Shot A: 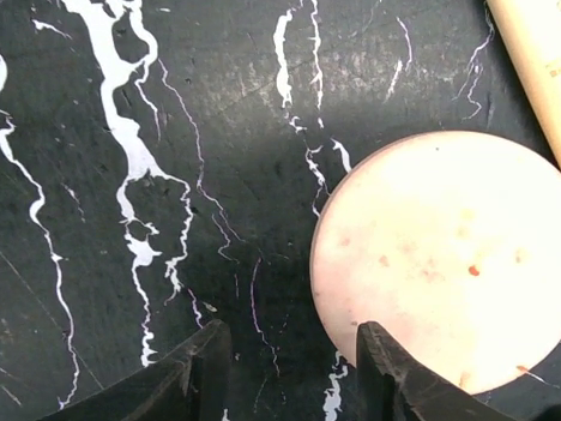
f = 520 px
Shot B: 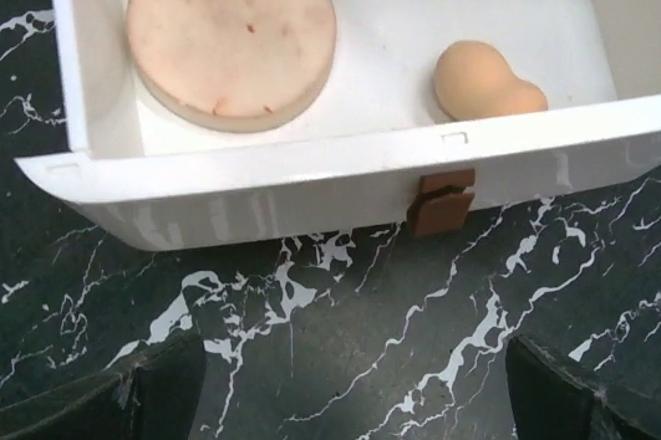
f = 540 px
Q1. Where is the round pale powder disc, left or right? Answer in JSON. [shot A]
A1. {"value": "right"}

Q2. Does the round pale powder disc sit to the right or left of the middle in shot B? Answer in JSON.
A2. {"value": "left"}

